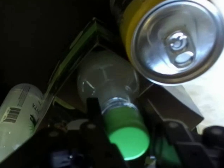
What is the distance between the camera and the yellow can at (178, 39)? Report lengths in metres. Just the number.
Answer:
0.159
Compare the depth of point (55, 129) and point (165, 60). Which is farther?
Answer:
point (165, 60)
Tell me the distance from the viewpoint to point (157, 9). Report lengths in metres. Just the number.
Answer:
0.154
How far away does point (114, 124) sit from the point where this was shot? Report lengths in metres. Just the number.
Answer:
0.143
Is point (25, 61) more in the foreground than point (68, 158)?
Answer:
No.
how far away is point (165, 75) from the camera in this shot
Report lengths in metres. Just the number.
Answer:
0.171
